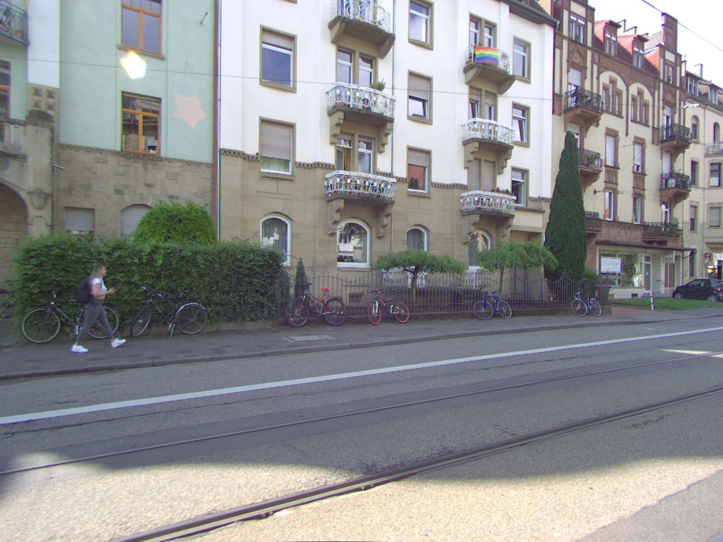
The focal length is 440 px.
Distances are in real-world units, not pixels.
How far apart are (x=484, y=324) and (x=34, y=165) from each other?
43.3 ft

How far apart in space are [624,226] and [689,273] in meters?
10.0

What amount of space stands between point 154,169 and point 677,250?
3820cm

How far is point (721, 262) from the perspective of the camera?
1626 inches

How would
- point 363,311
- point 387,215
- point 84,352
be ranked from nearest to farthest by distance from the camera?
point 84,352 < point 363,311 < point 387,215

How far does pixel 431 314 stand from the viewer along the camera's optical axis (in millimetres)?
14302

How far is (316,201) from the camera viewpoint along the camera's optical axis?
18.4 m

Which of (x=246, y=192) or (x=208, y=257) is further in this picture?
(x=246, y=192)

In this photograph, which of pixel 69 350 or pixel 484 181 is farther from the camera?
pixel 484 181

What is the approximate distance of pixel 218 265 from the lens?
10562 mm

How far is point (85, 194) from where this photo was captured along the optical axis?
14.1m

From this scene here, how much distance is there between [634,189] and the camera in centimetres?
3276

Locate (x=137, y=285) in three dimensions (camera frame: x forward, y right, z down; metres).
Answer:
(9.54, -4.96, 0.30)

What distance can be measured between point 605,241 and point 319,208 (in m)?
21.9

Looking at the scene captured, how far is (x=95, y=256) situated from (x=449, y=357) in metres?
7.54

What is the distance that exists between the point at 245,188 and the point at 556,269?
13.2m

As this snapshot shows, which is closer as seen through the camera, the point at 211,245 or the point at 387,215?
the point at 211,245

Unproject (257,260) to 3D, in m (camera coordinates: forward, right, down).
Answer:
(11.02, -2.62, -0.24)

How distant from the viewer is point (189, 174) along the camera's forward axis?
625 inches

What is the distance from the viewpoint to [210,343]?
8.78 m

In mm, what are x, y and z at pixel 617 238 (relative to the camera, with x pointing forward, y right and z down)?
(29893, 16541, -2019)

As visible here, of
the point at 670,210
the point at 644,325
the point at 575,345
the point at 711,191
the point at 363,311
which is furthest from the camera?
the point at 711,191

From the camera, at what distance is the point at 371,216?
20.0 meters
